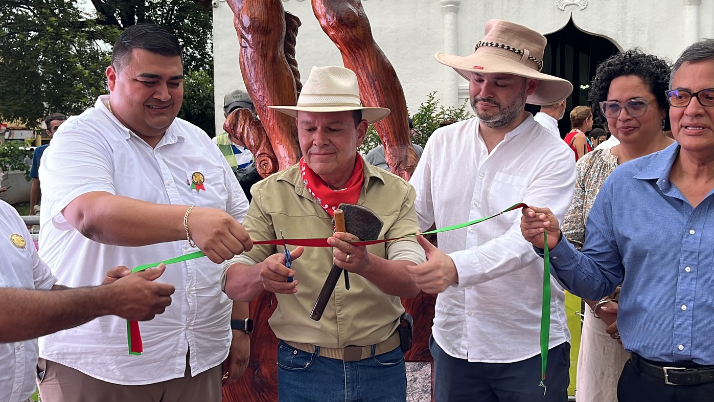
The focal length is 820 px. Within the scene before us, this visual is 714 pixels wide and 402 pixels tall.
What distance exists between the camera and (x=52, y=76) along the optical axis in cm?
2443

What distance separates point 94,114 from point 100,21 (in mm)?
26058

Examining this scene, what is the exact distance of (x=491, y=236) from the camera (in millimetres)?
2910

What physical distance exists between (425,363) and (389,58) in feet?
42.0

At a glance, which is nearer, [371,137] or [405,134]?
[405,134]

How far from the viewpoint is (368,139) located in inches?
414

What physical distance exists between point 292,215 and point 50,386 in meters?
1.01

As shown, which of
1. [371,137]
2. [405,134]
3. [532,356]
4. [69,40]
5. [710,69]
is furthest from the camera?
[69,40]

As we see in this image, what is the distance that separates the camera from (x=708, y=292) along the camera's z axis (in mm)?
2291

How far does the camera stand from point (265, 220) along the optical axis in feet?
8.62

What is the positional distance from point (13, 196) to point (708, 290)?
84.8 ft

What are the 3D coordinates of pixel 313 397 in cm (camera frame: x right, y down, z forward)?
(-14, 63, 264)

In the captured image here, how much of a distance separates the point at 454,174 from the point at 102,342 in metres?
1.36

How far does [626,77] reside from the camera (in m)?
3.15

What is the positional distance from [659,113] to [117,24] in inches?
1052

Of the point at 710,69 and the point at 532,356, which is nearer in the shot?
the point at 710,69

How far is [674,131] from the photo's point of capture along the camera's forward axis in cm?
242

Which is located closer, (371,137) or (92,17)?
(371,137)

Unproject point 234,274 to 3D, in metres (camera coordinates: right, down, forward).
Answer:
(-0.37, 0.22, 2.51)

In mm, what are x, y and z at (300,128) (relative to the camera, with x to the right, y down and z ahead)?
(-179, -232, 2630)

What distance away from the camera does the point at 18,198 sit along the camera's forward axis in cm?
2553

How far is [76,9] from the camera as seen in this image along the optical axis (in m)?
25.4

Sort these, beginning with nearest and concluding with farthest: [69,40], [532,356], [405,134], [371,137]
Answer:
[532,356]
[405,134]
[371,137]
[69,40]
